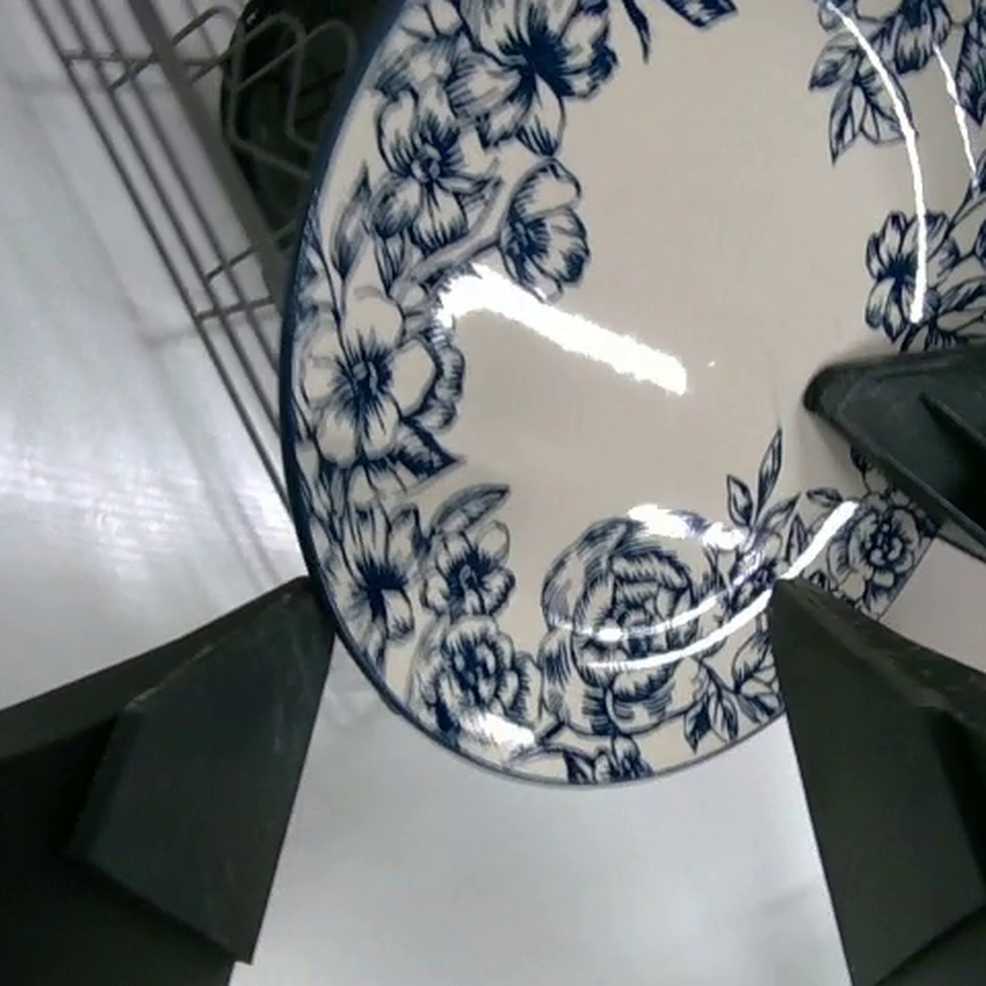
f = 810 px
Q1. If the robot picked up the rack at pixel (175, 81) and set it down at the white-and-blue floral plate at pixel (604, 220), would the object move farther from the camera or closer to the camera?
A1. closer

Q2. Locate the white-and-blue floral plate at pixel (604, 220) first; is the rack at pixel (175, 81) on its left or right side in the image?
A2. left

